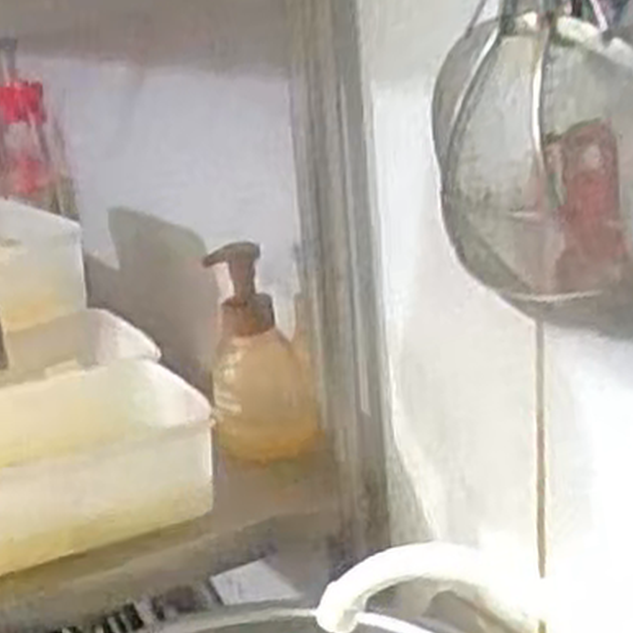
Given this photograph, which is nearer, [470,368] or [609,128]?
[609,128]

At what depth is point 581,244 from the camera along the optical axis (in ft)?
2.269

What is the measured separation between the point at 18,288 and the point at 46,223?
75mm

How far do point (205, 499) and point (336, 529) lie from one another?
143 mm

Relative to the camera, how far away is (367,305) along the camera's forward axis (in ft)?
3.204

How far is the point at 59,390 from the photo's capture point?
3.361 feet

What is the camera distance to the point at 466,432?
95.2cm

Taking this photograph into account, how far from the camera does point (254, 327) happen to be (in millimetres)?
1097

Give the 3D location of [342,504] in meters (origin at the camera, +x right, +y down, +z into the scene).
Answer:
(0.023, 0.162, 1.023)

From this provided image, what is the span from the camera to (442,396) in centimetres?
96.3

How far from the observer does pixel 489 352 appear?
36.33 inches

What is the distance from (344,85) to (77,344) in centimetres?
46.4

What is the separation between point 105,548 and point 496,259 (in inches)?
16.59

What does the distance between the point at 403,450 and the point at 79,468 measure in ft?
0.878

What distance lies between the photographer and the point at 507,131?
61.9 centimetres

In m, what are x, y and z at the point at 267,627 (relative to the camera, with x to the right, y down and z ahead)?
(-0.037, 0.237, 0.892)

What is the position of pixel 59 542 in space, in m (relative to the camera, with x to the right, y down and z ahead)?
(-0.200, 0.176, 0.911)

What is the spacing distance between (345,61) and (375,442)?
31.6 cm

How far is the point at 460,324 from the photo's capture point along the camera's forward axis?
3.062ft
